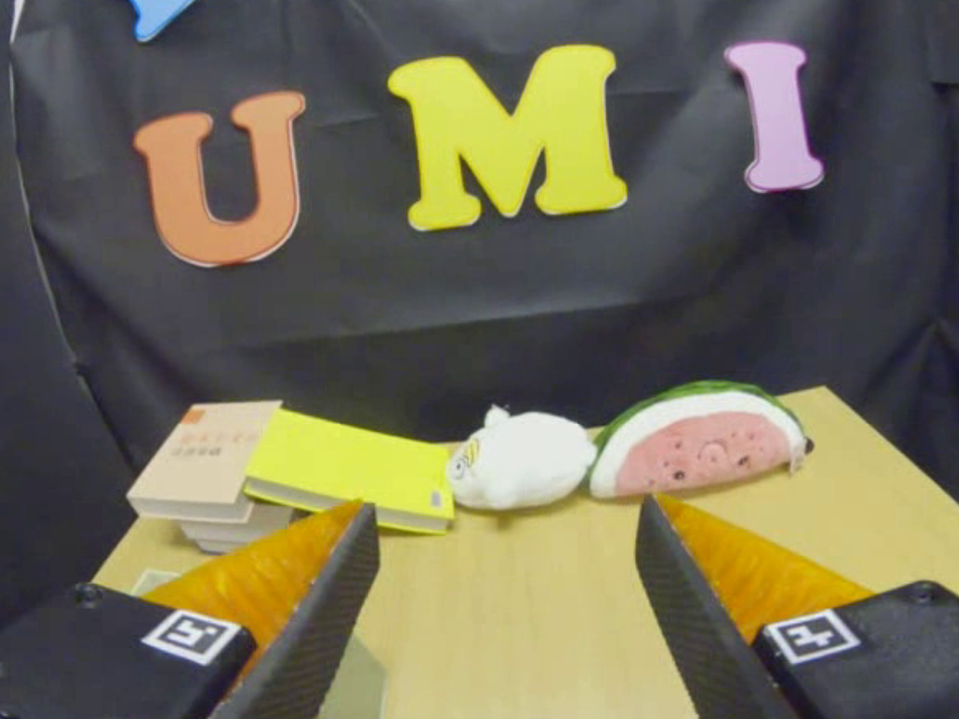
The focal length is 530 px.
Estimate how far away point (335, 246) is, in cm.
80.1
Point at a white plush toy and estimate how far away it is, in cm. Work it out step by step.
Pixel: (524, 460)
Edge pixels: (450, 455), (590, 469)
Size in the image = √((590 − 450)² + (469 − 455)²) = 141 px
Real size ≈ 17.2 cm
Depth = focal length × real size / size in the image = 530 × 17.2 / 141 = 64.7 cm
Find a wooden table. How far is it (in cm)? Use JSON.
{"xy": [515, 675], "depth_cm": 34.8}
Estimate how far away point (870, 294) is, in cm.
86.4
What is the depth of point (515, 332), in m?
0.85
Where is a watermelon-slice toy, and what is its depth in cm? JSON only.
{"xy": [700, 444], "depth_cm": 57.1}
